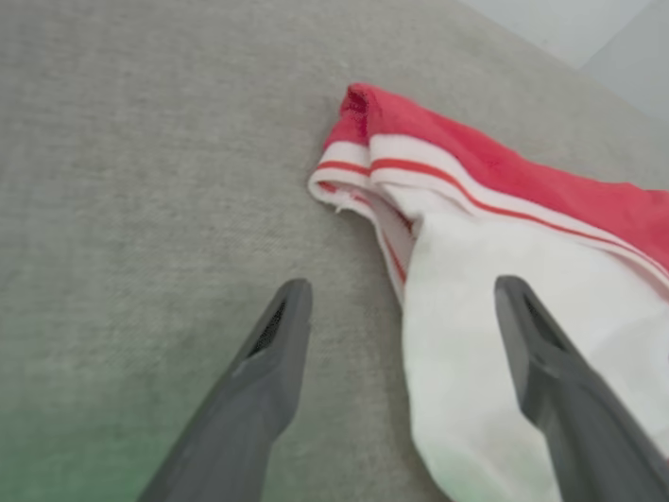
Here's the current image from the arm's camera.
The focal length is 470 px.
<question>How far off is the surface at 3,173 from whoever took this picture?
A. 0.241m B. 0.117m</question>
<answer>B.</answer>
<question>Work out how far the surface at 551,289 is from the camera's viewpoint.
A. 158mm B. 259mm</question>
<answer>A.</answer>
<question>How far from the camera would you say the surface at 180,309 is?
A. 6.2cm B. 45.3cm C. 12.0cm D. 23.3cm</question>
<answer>C.</answer>
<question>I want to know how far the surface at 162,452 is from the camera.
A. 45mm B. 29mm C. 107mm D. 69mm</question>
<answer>C.</answer>
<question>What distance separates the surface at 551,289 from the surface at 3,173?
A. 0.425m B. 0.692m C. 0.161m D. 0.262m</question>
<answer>C.</answer>
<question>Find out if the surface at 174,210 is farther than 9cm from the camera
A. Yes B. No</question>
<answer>A.</answer>
